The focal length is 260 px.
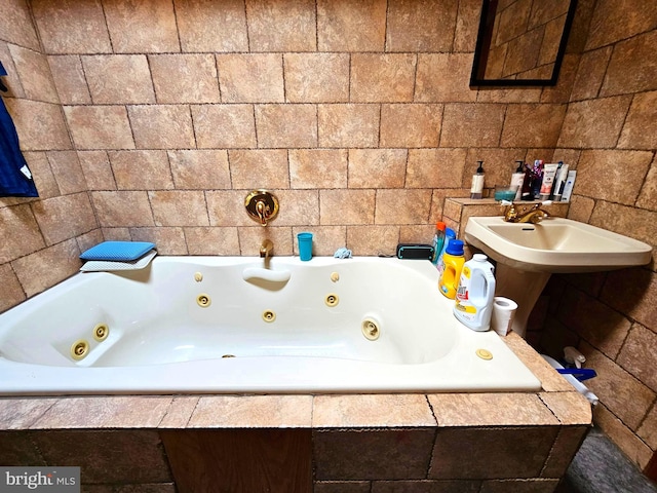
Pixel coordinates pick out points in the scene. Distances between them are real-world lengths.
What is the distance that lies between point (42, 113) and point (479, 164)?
193cm

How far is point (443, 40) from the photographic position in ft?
3.56

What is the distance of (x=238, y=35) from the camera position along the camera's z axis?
108cm

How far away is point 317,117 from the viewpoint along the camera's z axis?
118 cm

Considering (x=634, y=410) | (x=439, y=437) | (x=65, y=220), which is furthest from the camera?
(x=65, y=220)

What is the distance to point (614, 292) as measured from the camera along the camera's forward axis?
1011 mm

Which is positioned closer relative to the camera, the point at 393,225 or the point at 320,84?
the point at 320,84

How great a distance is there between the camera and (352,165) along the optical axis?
49.4 inches

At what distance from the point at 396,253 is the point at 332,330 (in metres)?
0.54

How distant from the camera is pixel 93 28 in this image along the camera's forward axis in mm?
1071

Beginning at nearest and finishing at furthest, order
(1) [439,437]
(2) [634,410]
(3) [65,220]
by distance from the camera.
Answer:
(1) [439,437]
(2) [634,410]
(3) [65,220]

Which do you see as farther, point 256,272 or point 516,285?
point 256,272

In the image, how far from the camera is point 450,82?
114 centimetres

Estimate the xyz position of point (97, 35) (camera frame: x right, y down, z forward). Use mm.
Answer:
(-968, -882, 1079)

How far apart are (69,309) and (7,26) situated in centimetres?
110

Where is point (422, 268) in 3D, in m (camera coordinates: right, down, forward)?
(0.45, 0.11, 1.25)

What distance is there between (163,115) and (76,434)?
120 centimetres

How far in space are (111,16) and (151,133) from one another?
0.44 meters

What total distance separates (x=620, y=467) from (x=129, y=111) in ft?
8.08

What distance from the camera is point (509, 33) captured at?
3.58ft

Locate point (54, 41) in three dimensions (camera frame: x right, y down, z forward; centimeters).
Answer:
(-116, -86, 109)

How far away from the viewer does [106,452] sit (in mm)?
609

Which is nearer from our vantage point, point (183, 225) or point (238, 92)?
point (238, 92)
